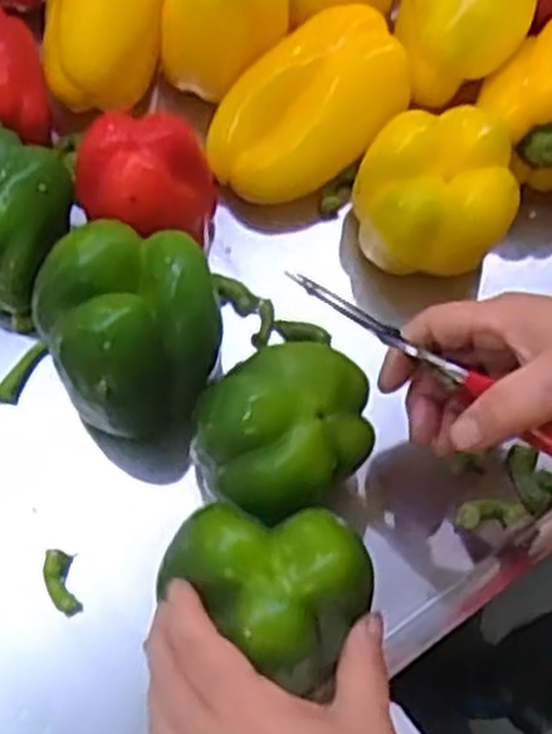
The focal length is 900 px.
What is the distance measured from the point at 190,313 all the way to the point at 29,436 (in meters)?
0.17

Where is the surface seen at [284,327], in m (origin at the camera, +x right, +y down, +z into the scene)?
(0.005, -0.022, 0.527)

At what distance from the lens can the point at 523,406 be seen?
1.248ft

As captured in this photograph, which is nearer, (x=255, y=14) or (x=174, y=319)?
(x=174, y=319)

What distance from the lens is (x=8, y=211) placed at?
481mm

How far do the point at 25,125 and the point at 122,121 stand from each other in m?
0.09

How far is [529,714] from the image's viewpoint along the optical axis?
3.320 feet

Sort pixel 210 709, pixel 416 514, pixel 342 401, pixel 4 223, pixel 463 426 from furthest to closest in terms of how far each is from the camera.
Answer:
pixel 416 514 → pixel 4 223 → pixel 342 401 → pixel 463 426 → pixel 210 709

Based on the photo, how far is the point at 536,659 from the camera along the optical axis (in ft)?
3.25

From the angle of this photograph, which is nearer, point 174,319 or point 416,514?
point 174,319

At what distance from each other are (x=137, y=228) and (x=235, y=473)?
0.443 ft

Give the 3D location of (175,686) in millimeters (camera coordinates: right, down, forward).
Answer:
(-42, 133, 360)

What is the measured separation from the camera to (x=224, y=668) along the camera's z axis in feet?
1.15

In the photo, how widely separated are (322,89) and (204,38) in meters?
0.07

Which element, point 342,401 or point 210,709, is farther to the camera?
point 342,401

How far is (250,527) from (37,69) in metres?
0.31

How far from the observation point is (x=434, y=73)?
0.53 metres

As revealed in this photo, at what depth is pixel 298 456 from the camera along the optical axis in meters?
0.42

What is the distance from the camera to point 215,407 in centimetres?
44.2

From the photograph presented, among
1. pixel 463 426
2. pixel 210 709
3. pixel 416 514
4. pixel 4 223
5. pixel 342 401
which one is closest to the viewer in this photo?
pixel 210 709

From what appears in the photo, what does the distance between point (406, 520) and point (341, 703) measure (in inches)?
9.67

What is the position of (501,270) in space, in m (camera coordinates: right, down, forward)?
(0.139, -0.058, 0.579)

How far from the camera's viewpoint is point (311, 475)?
428 millimetres
